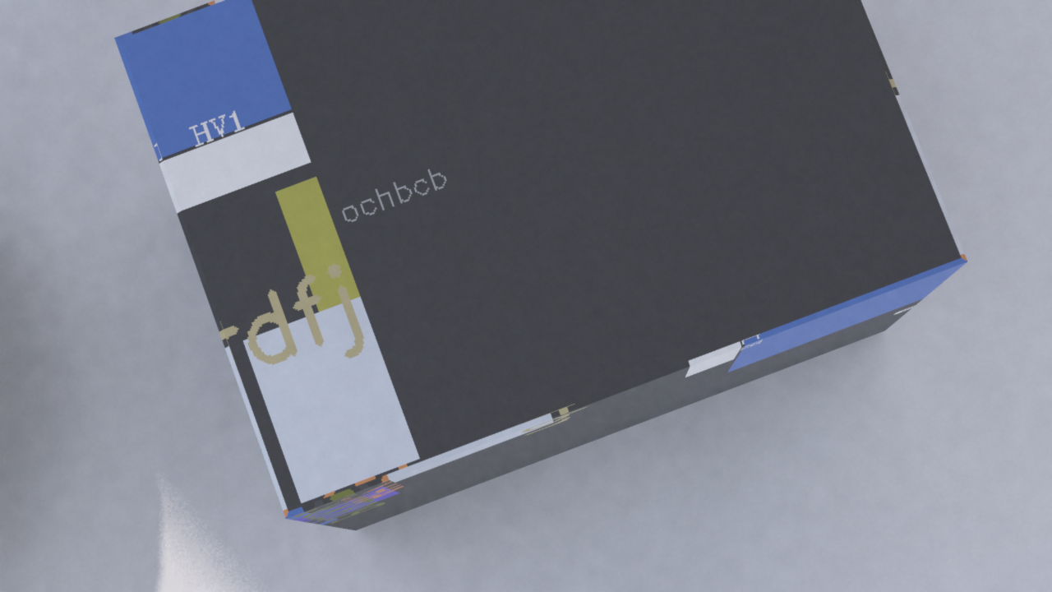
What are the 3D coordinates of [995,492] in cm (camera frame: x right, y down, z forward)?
(8.8, 3.7, 40.2)

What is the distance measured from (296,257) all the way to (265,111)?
0.075ft

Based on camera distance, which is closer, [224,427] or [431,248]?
[431,248]

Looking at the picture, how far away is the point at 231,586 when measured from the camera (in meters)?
0.405

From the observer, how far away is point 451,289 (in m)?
0.317

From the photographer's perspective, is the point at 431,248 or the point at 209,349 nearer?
the point at 431,248

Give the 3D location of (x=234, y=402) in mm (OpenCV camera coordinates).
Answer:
(-56, 20, 409)

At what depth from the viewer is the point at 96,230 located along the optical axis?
0.414 m

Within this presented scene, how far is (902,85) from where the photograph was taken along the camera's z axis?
0.413 metres

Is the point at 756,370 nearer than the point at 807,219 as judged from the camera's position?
No

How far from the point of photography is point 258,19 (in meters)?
0.323

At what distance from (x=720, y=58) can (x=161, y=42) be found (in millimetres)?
84

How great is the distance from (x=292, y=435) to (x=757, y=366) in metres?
0.093

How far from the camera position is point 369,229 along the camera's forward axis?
0.318m

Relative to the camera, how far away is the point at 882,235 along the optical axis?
1.035ft

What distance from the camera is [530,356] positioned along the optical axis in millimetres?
315

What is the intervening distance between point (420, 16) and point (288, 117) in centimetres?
2.5

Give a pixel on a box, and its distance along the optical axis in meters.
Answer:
(525, 219), 0.318 meters
